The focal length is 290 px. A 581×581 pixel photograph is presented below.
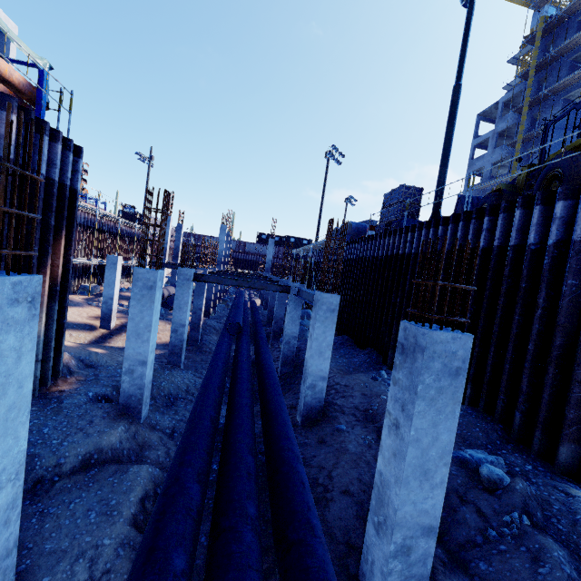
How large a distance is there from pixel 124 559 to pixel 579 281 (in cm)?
972

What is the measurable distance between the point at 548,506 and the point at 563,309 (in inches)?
146

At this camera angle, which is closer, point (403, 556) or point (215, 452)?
point (403, 556)

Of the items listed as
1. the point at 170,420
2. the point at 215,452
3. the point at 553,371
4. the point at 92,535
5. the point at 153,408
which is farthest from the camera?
the point at 153,408

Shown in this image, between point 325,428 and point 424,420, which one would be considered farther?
point 325,428

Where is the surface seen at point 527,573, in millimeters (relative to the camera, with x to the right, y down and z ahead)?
(3021, 3599, 3697)

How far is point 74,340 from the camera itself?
15250 millimetres

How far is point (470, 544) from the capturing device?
14.2 feet

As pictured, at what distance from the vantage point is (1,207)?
2.67 m

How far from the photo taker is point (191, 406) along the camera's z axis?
415 inches

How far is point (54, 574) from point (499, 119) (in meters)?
53.7

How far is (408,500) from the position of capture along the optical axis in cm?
353

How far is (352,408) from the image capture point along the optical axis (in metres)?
8.91

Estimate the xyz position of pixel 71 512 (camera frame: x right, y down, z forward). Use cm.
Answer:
(-381, 386, 505)

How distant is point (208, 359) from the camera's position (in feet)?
51.1

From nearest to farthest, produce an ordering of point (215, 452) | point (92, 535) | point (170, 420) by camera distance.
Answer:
point (92, 535)
point (215, 452)
point (170, 420)

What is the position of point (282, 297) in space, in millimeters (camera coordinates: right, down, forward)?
(-486, 428, 18281)

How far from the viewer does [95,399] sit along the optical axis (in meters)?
8.51

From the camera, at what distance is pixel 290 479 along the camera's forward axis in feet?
15.1

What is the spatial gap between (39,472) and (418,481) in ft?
22.2

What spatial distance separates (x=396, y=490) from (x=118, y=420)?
6854 mm

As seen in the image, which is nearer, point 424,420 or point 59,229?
point 424,420

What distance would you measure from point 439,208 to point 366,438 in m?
9.56
